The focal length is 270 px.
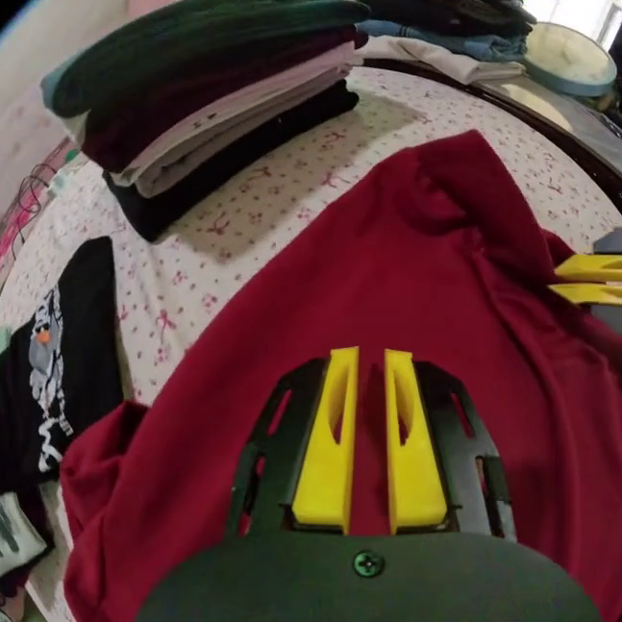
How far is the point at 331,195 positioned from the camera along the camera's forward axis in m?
0.23

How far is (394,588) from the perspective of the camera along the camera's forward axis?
31mm

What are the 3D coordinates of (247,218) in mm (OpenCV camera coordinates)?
(-56, -79, 229)

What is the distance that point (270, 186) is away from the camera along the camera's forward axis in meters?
0.24

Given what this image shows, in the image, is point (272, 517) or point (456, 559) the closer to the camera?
point (456, 559)

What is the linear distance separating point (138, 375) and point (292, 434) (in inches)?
6.39

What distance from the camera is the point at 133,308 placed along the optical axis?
0.21 meters

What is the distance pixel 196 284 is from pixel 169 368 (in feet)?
0.22

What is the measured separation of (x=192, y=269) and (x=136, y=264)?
0.238 feet

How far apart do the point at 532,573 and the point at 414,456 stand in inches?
1.78

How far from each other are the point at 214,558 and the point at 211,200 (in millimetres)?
271

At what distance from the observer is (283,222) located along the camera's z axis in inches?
8.71

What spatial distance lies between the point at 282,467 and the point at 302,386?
3.5 centimetres

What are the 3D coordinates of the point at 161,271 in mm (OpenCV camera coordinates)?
(-131, -37, 223)

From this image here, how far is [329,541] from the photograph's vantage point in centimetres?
4.3

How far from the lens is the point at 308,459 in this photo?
0.07m

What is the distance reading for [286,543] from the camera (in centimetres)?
4.4

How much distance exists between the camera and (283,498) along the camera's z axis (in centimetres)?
6.0

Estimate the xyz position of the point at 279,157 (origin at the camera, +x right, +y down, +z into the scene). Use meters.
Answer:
(-0.039, -0.159, 0.264)
